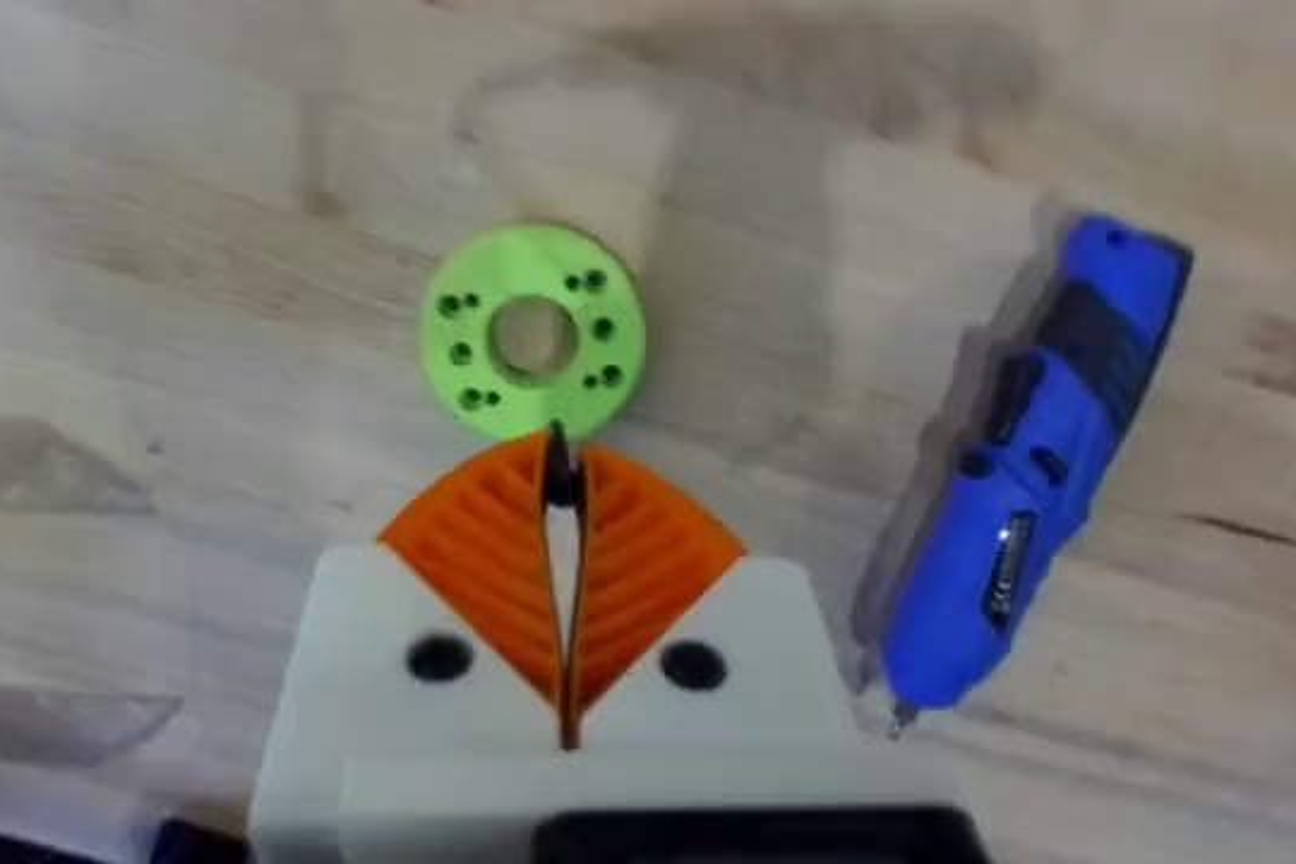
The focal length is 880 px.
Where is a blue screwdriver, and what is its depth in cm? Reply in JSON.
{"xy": [1071, 382], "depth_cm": 31.8}
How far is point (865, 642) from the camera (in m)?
0.402
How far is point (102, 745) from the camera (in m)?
0.444
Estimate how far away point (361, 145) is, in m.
0.336
